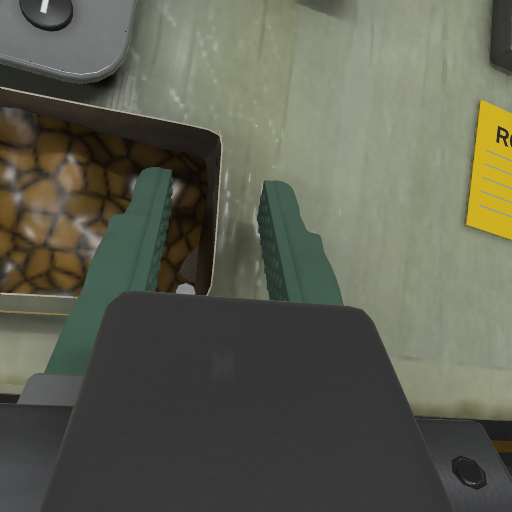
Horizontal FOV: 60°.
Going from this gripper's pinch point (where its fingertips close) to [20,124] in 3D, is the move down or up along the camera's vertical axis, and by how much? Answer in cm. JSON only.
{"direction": "up", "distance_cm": 2.3}

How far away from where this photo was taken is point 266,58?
0.21m

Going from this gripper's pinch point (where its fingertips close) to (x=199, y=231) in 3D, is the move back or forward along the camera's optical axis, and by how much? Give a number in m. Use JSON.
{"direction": "forward", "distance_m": 0.022}

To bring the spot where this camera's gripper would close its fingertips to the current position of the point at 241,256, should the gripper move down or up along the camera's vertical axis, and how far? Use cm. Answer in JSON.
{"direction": "down", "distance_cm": 2.3}

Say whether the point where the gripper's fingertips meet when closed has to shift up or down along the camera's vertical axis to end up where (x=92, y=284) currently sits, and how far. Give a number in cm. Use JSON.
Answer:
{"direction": "down", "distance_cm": 2.9}

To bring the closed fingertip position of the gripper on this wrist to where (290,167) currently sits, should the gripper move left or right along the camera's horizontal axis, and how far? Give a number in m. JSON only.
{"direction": "right", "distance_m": 0.031}

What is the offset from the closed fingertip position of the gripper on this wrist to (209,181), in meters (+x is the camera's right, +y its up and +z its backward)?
(-0.005, 0.008, -0.020)

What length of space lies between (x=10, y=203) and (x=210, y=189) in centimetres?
7.3

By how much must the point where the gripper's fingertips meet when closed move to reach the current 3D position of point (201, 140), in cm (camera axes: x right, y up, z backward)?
(-0.6, 2.1, -0.2)

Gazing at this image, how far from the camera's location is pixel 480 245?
251mm

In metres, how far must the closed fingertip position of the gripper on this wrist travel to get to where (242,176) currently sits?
0.04

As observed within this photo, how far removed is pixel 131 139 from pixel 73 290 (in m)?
0.06

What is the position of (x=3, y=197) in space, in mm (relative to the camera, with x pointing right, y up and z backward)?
(-87, 20, -152)

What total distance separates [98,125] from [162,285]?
6.6cm

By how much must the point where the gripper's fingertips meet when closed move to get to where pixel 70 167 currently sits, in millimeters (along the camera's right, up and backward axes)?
(-50, 8, 11)

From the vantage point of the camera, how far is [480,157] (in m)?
0.25

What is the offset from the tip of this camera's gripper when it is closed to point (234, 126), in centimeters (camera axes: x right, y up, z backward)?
(0.5, 3.7, -3.8)

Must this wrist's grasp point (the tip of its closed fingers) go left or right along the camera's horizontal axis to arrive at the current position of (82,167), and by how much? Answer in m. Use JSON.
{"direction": "left", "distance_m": 0.047}

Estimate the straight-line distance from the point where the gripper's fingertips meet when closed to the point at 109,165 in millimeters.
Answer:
42

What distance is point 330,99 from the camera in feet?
0.73
